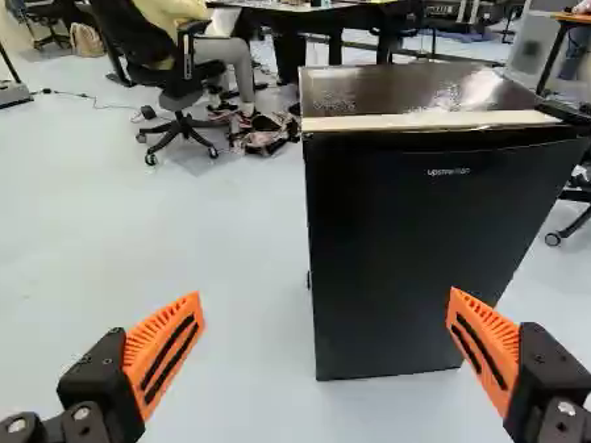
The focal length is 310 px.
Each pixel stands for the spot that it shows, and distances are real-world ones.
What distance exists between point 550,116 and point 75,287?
163.7 centimetres

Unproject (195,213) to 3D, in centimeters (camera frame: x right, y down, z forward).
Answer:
(-51.4, -3.9, 169.1)

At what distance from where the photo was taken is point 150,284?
1.326 meters

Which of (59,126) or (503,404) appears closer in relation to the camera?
(503,404)

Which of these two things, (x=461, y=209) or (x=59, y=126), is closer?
(x=461, y=209)

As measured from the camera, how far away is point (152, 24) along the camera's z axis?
157.7 centimetres

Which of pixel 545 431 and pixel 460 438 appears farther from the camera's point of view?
pixel 460 438

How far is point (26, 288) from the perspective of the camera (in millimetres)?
1371

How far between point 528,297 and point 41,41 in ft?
25.651

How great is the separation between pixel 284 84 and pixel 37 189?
2.422m

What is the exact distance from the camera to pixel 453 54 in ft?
13.489

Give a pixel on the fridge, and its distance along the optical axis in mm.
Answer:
[425, 249], 597 mm

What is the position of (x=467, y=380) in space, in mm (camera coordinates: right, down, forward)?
(527, 489, 901)

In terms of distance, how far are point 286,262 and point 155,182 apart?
42.98 inches

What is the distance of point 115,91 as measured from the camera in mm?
3602

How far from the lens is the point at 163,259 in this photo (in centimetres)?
143.8

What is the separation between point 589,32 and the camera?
8.103ft

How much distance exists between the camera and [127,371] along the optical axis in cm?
12.2
